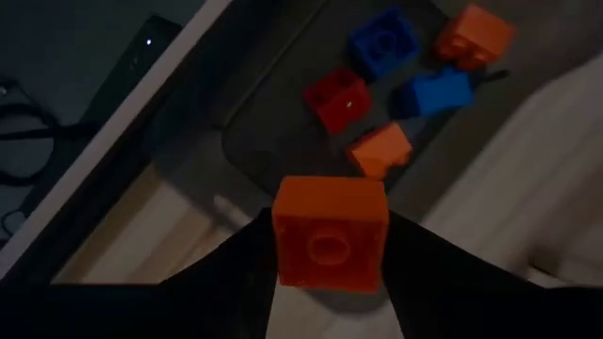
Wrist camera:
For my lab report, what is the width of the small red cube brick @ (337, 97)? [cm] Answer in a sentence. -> Side to side, the width of the small red cube brick @ (337, 97) is about 3.2 cm.
